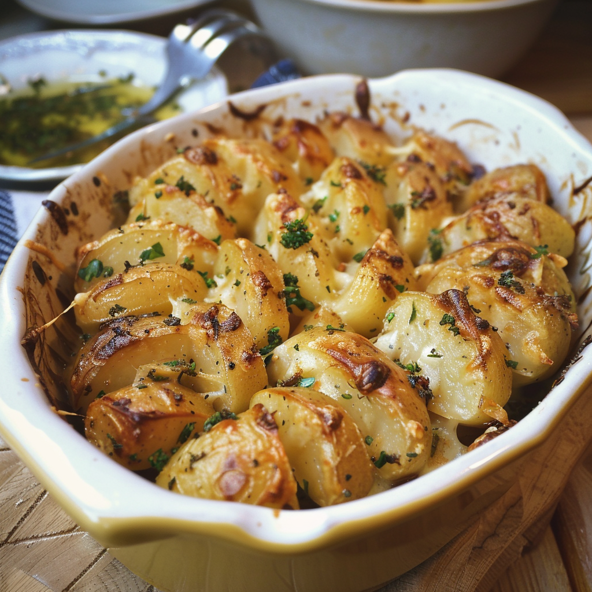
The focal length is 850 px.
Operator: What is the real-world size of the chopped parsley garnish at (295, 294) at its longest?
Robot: I'd put the chopped parsley garnish at (295, 294) at 1.8cm.
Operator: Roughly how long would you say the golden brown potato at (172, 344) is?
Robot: About 6.4cm, I think.
